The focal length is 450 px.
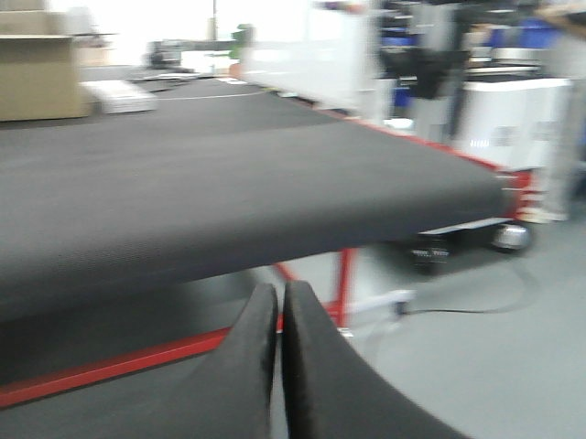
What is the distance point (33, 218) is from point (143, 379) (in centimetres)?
98.2

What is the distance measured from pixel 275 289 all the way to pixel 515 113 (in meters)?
2.15

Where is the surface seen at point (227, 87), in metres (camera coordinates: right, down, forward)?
(-0.284, -0.562, 2.256)

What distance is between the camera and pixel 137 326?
171.0 cm

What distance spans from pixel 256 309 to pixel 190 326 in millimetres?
1705

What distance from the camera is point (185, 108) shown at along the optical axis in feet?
5.45

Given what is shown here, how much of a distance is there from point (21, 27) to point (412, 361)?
1723 mm

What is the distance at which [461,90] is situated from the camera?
1954 millimetres

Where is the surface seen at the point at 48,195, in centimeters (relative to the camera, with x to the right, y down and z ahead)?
(-40.2, -0.9, 77.9)

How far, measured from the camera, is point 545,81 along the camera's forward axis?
2.05m

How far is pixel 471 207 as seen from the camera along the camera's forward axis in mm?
852

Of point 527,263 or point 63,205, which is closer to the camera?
point 63,205

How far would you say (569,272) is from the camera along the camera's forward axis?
2.15m

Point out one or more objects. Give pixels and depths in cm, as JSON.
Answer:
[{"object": "cardboard box", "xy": [37, 78], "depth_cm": 136.4}]

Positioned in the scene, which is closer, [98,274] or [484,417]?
[98,274]

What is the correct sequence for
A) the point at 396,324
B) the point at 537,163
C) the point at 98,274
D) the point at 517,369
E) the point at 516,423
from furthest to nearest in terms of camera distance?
1. the point at 537,163
2. the point at 396,324
3. the point at 517,369
4. the point at 516,423
5. the point at 98,274

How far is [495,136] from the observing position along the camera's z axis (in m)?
1.98

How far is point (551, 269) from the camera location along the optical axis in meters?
2.17
